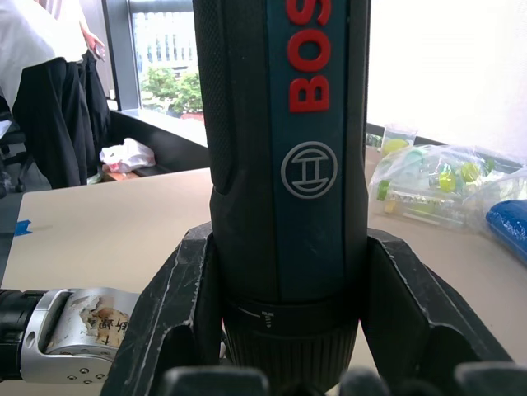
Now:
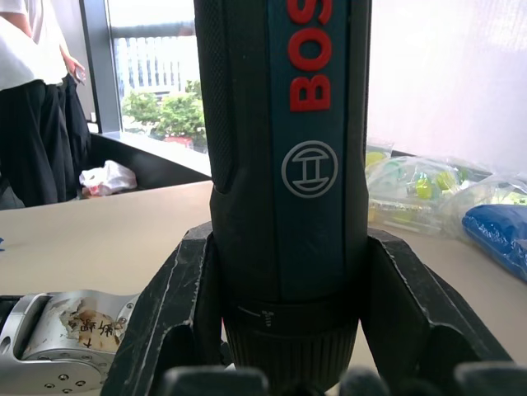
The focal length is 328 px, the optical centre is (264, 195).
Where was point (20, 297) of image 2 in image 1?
[44, 292]
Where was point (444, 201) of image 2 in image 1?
[468, 195]
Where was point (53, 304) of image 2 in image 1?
[74, 301]
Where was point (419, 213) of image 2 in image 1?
[441, 206]
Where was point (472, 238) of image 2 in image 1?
[495, 234]
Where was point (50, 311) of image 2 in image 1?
[71, 307]
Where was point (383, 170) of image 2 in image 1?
[405, 160]
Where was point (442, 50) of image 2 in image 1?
[476, 29]
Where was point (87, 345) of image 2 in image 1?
[105, 342]
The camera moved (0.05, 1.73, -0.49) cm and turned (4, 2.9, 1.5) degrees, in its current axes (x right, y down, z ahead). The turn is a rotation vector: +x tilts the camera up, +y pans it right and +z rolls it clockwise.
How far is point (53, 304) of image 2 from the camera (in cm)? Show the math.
Match in image 1: (74, 301)
Lens distortion: small
With the camera's turn undone = (74, 301) rotated by (-4, -2.9, -1.5) degrees = (49, 336)
Parallax in y = 336 - 304 = 32 px
Pixels from centre = 336 - 195 = 141 px
Depth = (focal length × move down - pixels from centre × move ahead) / parallax = (328 × 1.73 - 141 × (-0.49)) / 32 = (567.44 - (-69.09)) / 32 = 636.53 / 32 = 19.9 cm
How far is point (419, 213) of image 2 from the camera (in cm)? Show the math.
Match in image 1: (441, 206)
Lens distortion: small
With the camera's turn undone = (441, 206) rotated by (-4, -2.9, -1.5) degrees = (421, 224)
Parallax in y = 224 - 213 = 11 px
Pixels from centre = 224 - 195 = 29 px
Depth = (focal length × move down - pixels from centre × move ahead) / parallax = (328 × 1.73 - 29 × (-0.49)) / 11 = (567.44 - (-14.21)) / 11 = 581.65 / 11 = 52.9 cm
